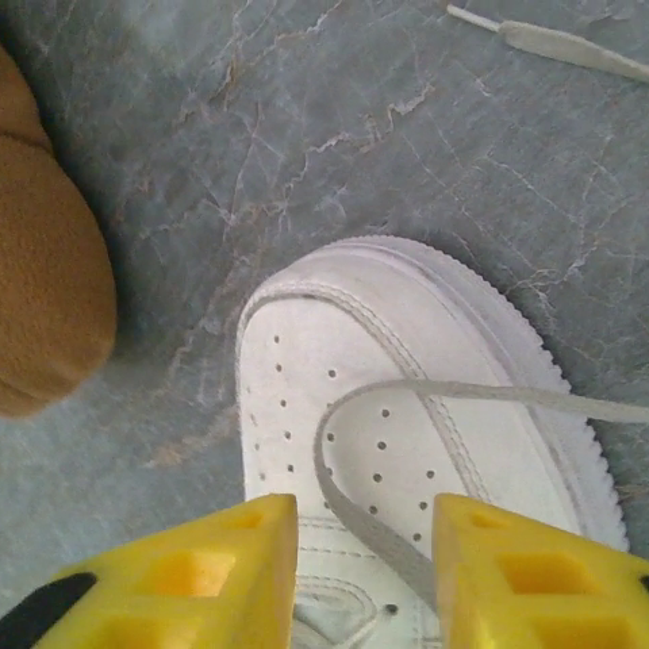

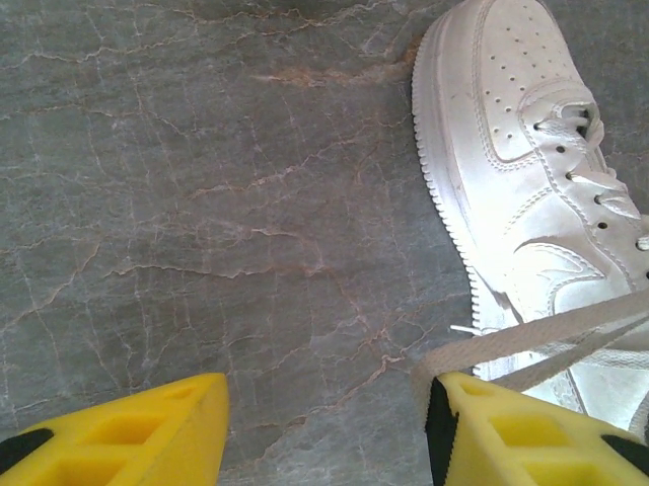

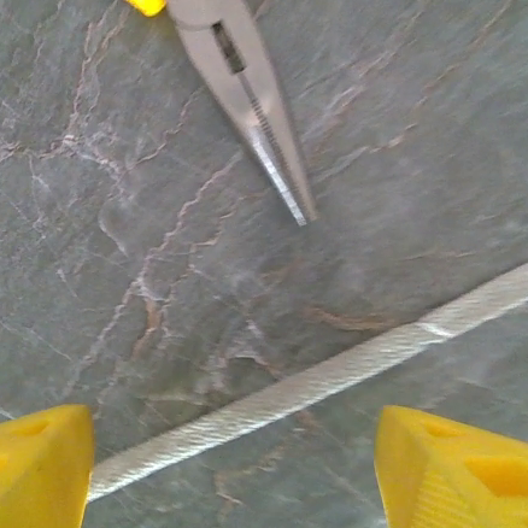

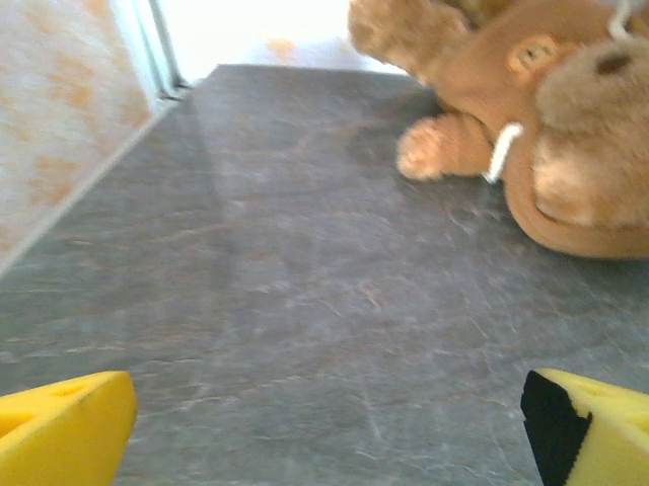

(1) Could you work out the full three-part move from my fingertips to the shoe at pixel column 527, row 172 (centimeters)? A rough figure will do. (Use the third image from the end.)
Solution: 9 centimeters to the right, 2 centimeters up and 11 centimeters forward in the gripper frame.
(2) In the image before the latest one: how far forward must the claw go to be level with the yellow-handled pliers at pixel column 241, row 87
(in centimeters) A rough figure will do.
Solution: Around 5 centimeters forward.
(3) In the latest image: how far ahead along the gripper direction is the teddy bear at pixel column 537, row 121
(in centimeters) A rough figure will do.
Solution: Around 16 centimeters forward.
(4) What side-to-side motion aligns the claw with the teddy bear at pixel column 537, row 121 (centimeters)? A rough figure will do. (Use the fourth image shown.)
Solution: Looks like 12 centimeters to the right.
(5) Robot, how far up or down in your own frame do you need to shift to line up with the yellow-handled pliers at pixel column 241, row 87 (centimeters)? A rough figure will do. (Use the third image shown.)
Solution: You need 6 centimeters up.
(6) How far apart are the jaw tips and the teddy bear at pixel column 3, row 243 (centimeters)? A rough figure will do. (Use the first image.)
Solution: About 18 centimeters straight-line.
